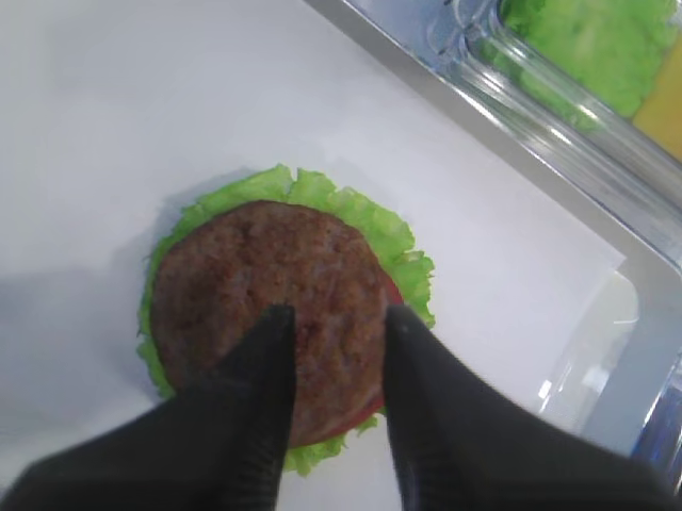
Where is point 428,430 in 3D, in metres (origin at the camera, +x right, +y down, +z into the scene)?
(0.012, 0.027, 0.075)

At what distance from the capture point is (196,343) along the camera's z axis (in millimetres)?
187

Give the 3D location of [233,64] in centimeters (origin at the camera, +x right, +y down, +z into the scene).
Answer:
(-4.7, -7.5, 22.3)

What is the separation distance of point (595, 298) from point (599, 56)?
0.392 feet

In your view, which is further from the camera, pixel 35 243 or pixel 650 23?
pixel 650 23

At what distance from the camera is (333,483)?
0.231 m

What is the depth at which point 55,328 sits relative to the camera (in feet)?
0.657

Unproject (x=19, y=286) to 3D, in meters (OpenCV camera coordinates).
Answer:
(-0.122, 0.018, 0.197)

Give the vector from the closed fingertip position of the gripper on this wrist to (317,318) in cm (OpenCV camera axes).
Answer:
(-1.0, 0.4, 7.0)

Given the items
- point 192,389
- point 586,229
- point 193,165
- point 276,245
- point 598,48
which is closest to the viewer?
point 192,389

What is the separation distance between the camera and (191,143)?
0.216 metres

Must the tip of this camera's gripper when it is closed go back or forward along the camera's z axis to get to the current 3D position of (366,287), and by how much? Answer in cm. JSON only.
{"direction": "forward", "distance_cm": 7.5}

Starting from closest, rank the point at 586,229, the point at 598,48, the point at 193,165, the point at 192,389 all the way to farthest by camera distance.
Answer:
1. the point at 192,389
2. the point at 193,165
3. the point at 598,48
4. the point at 586,229

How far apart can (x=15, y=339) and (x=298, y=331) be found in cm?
10.7

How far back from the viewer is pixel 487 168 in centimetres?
25.6

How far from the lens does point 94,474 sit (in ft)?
0.174

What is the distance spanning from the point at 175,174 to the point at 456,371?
161mm

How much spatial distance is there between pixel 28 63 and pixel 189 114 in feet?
0.200

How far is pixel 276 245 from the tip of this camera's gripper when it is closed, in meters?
0.080

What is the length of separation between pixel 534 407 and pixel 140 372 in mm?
186

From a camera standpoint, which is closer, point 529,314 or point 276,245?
point 276,245

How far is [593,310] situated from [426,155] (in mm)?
120

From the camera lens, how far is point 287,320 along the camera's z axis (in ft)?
0.355

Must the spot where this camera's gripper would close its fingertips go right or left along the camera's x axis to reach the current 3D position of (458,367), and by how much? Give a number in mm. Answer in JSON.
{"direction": "right", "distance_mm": 20}

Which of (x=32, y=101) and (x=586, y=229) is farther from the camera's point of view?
(x=586, y=229)

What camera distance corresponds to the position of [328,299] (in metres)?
0.194

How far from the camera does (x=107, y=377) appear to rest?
0.205 meters
